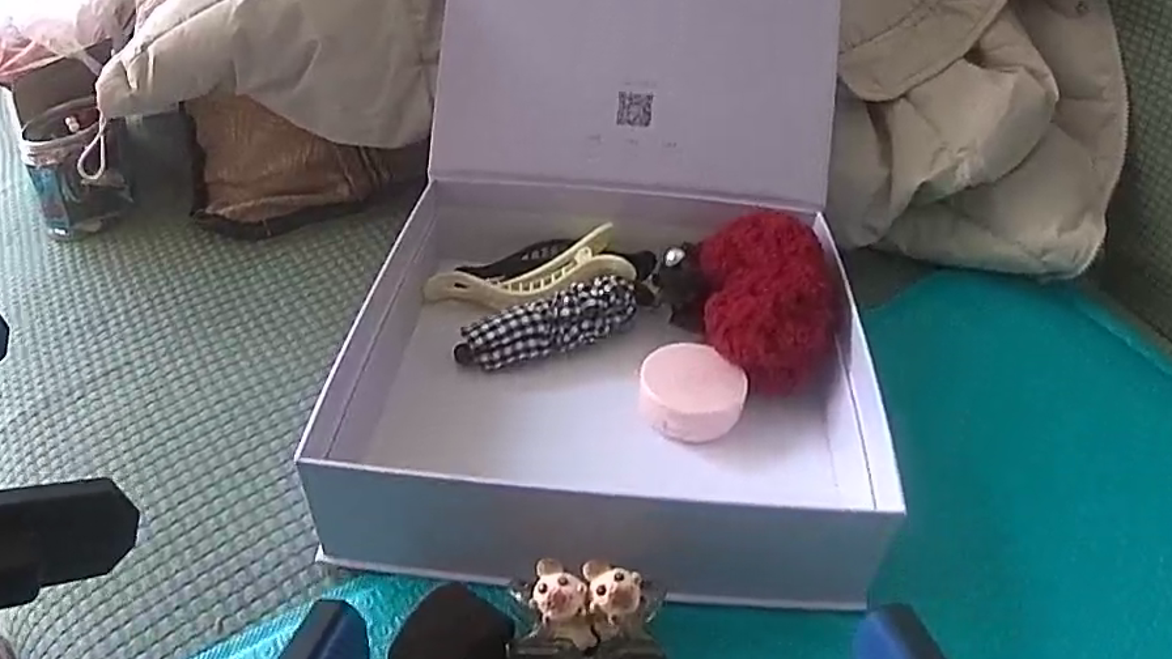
Query: is the checked bow down or up from the white box at (601, 536) in the photo? one word answer
Result: Up.
Query: In the wrist camera image, does the small clip need to be moved right or left to be at the red scrunchie?
Result: Right.
Query: Up or down in the image: which way must the red scrunchie move to reach the small clip?
Result: Down.
Query: Tell me whether the small clip has to head closer to the camera or farther from the camera to reach the checked bow.
Result: Farther.
Query: Looking at this image, is the checked bow placed to the right or the left of the red scrunchie?
Result: Left.
